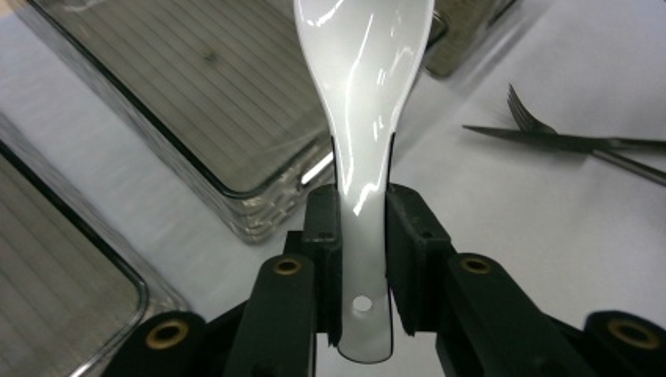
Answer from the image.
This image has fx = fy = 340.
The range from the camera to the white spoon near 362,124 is 9.2 cm.
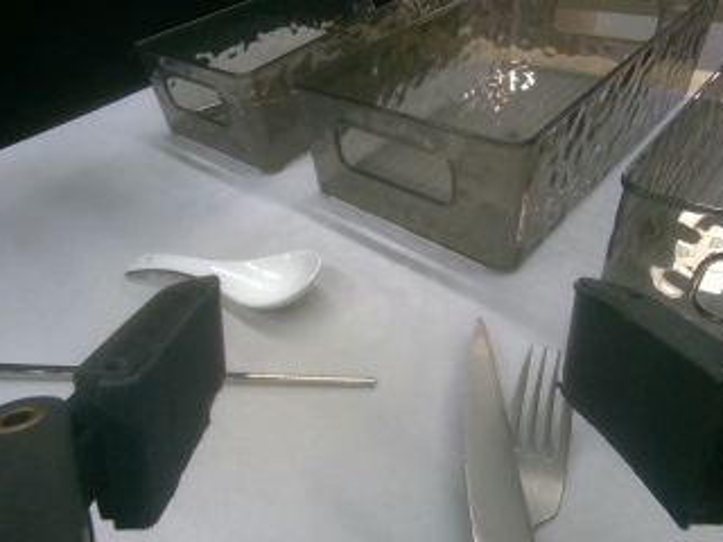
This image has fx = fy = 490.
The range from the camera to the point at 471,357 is 21.9 cm.
